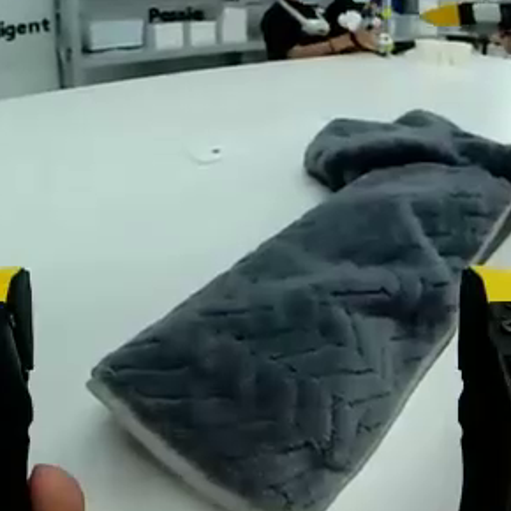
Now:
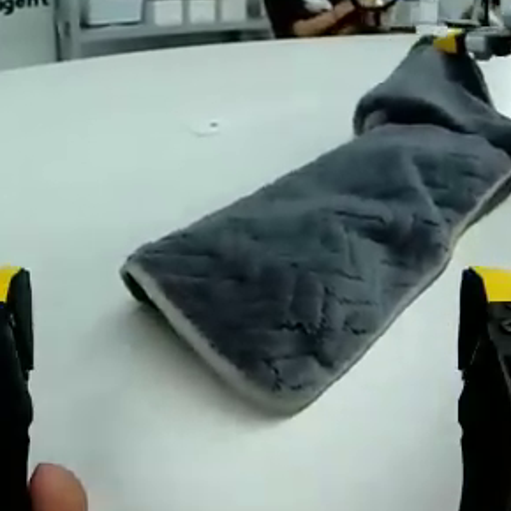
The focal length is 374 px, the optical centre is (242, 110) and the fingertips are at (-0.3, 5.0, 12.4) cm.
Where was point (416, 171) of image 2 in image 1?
[418, 223]
